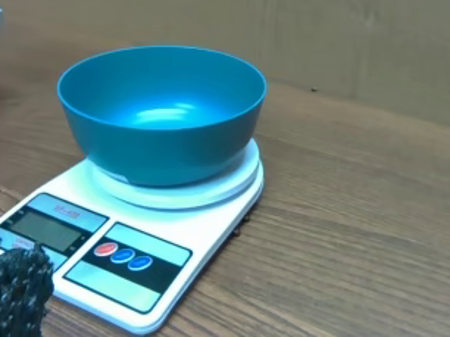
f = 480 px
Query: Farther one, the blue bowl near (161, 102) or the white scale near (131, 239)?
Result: the blue bowl
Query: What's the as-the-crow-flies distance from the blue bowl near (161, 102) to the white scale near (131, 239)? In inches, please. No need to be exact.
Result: ~6 inches
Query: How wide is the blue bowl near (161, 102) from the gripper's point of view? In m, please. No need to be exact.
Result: ~0.14 meters
